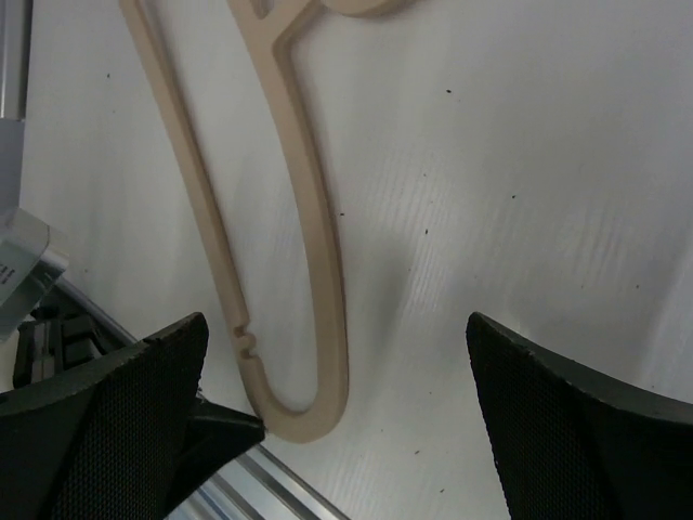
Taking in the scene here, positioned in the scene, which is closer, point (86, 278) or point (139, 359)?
point (139, 359)

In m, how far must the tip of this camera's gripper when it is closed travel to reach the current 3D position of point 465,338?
0.065

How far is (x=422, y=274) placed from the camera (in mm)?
194

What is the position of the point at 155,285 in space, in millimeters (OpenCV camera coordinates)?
(-151, 17, 335)

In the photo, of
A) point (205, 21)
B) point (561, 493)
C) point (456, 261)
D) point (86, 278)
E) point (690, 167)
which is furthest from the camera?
point (86, 278)

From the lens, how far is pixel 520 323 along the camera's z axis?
0.551ft

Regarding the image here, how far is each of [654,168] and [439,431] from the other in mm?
134

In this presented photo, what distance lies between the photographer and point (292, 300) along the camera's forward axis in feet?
0.800

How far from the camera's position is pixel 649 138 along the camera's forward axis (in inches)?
5.56

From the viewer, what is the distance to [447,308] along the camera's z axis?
187 millimetres

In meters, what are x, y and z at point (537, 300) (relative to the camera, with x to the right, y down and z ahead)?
(0.074, 0.014, 0.164)

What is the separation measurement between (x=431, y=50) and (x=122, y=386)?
178 mm

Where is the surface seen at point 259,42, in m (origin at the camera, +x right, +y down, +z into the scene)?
(-0.051, -0.129, 0.246)

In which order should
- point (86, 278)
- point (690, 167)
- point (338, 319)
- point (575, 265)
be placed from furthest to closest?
1. point (86, 278)
2. point (338, 319)
3. point (575, 265)
4. point (690, 167)

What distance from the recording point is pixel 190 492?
22.6cm

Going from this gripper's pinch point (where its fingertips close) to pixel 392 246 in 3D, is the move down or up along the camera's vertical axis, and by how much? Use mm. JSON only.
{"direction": "up", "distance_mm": 28}

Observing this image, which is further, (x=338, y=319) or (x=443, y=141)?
(x=338, y=319)

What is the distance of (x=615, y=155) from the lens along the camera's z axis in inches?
5.79

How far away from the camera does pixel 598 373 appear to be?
0.310 ft

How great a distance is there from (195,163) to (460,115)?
0.619ft

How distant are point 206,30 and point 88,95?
19.0 centimetres

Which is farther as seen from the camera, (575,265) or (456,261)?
(456,261)

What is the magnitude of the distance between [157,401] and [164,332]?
0.022 metres

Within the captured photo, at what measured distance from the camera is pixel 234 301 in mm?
269

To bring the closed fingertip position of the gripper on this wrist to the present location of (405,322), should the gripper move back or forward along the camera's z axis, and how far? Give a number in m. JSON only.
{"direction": "forward", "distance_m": 0.051}

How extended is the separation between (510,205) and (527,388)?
89 millimetres

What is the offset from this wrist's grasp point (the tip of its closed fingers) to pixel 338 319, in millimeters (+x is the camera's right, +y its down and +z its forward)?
(0, 9, 72)
